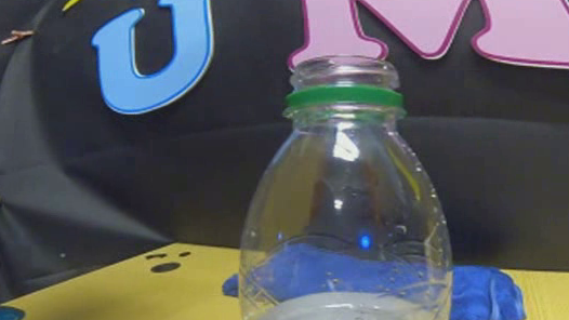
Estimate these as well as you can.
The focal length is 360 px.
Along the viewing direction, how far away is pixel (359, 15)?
I'd say 39.4 cm.
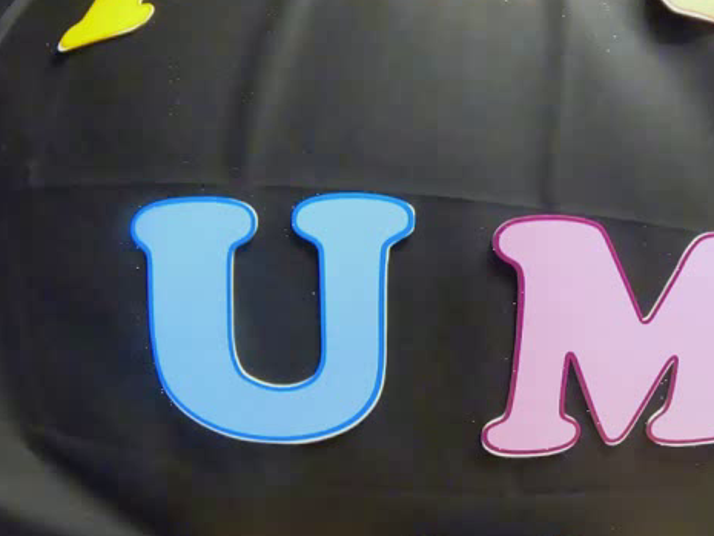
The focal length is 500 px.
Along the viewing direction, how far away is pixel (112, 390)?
I'd say 58.2 cm.
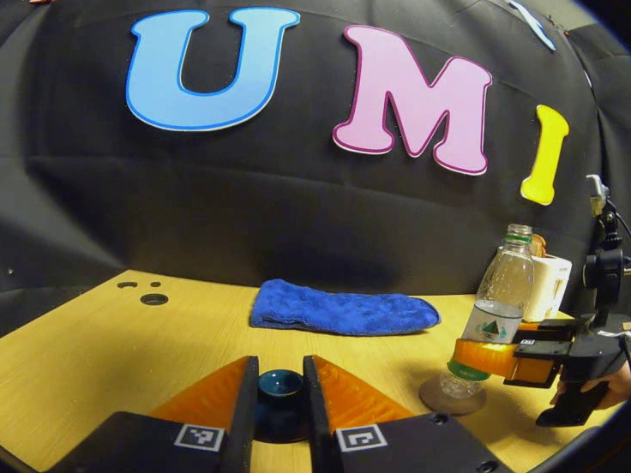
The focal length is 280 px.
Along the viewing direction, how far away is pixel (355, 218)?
I'd say 52.2 cm.
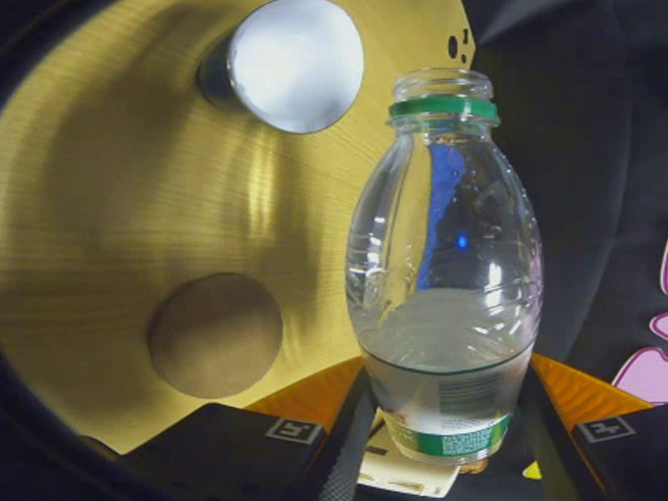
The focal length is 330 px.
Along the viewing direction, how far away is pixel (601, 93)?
I'd say 30.6 cm.
